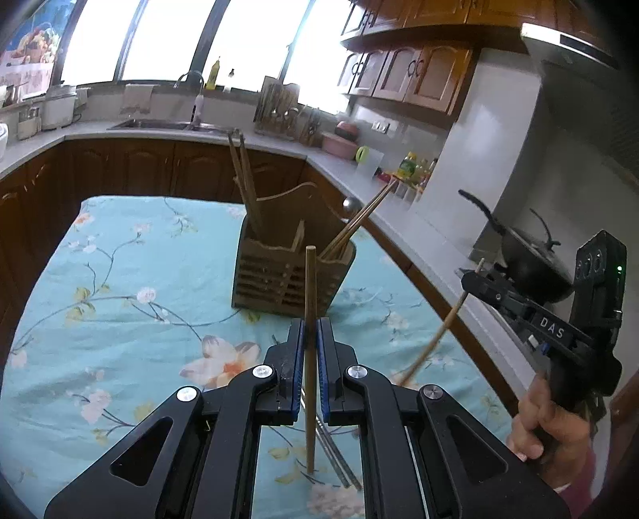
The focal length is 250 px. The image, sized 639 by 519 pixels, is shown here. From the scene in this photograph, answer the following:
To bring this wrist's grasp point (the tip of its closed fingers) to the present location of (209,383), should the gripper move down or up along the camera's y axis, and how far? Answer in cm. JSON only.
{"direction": "down", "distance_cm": 10.3}

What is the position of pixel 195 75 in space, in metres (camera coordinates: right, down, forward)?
(-0.759, -1.265, 1.182)

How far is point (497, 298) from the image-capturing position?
0.509 ft

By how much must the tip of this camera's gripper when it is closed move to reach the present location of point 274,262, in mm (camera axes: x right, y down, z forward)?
(-41, -35, 176)

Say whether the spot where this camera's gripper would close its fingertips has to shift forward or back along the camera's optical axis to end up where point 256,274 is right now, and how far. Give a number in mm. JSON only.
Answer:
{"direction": "forward", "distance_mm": 187}

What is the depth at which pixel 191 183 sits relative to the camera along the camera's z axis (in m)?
1.151

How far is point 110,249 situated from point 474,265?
1005 millimetres

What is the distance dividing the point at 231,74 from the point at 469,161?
157.6cm

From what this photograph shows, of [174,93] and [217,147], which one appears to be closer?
[217,147]

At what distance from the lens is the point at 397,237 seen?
668 mm

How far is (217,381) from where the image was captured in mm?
246

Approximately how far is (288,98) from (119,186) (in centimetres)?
117.3

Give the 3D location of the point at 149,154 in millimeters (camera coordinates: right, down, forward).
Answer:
(-796, -540, 967)

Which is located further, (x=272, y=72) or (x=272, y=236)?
(x=272, y=72)

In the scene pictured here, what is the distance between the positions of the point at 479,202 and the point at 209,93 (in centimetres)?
168.9

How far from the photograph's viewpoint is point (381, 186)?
118.7cm

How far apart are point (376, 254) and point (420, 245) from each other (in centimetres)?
15.0

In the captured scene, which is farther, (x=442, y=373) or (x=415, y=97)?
(x=415, y=97)

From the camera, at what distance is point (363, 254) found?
0.612 meters

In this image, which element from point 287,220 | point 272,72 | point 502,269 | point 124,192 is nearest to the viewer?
point 287,220

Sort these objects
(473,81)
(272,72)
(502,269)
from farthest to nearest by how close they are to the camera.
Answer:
(272,72)
(473,81)
(502,269)

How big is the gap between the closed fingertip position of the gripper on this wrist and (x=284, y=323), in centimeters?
23.4

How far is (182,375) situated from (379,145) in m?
1.734

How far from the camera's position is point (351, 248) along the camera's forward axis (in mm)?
319

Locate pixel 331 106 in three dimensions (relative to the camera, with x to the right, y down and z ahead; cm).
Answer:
(19.7, -129.8, 175.9)

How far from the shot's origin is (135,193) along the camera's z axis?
1049mm

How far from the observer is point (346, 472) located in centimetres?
19.3
